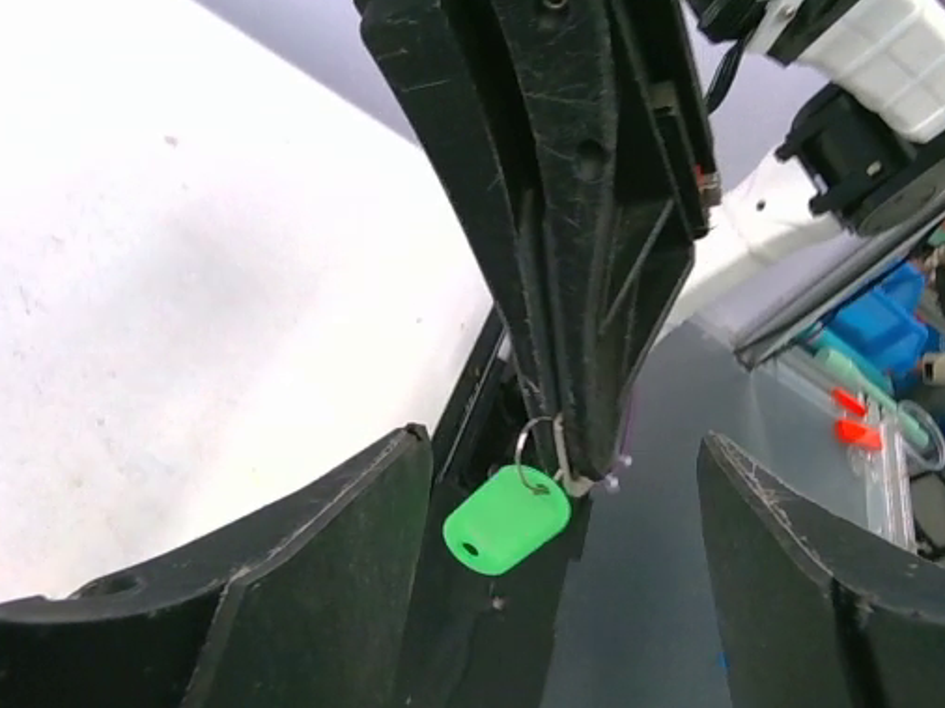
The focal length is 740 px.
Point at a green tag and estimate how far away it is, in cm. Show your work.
Pixel: (507, 520)
Edges: (457, 556), (555, 482)
Apparent span = √((555 − 457)² + (556 − 482)²) = 123 px
Physical span ≈ 3.1 cm
Distance = focal length × physical span ÷ apparent span = 740 × 3.1 ÷ 123 = 18.7 cm
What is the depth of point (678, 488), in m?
0.750
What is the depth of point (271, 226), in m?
0.643
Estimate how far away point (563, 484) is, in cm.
19.0
